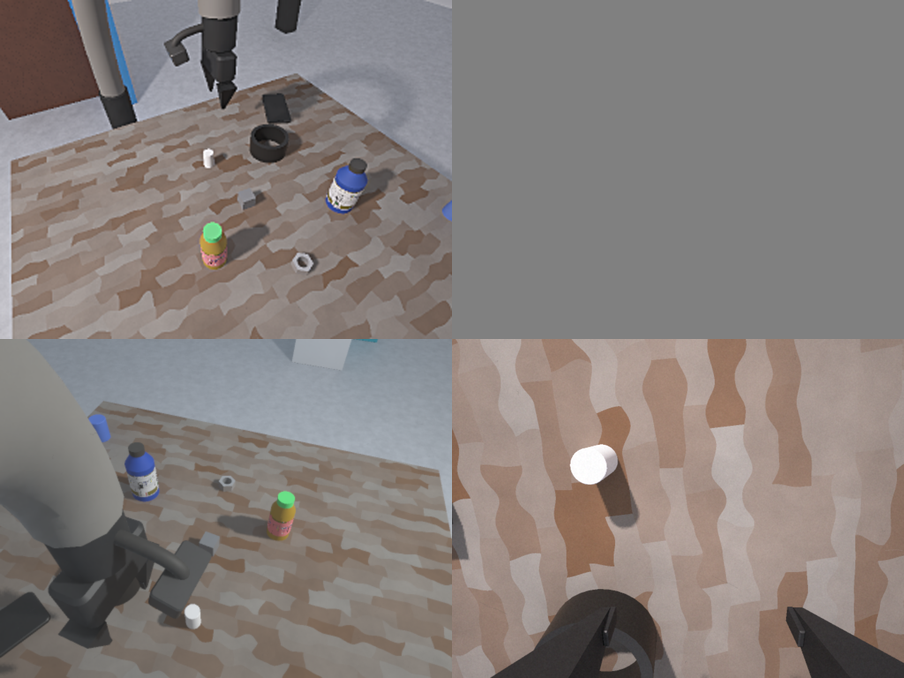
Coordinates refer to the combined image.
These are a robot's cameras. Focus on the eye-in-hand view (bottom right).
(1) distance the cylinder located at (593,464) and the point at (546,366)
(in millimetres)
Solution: 88 mm.
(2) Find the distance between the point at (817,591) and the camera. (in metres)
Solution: 0.277 m.
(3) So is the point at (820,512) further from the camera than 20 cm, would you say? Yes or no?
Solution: Yes.
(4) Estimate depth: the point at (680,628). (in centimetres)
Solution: 28.6 cm.
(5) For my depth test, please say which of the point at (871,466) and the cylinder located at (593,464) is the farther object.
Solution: The point at (871,466).
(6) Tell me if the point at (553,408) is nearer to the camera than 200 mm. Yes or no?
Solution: No.
